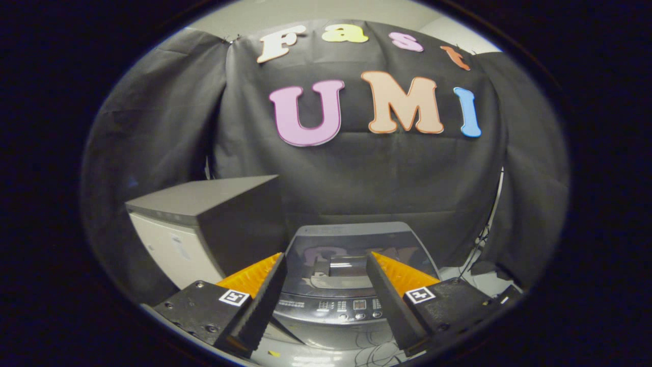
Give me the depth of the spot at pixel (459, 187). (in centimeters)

59.8 cm

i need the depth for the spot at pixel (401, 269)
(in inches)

4.2 in

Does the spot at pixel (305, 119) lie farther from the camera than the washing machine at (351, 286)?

yes

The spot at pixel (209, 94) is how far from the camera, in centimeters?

48.1 cm

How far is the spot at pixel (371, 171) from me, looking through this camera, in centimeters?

61.8 cm

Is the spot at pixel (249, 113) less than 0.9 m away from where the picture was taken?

yes

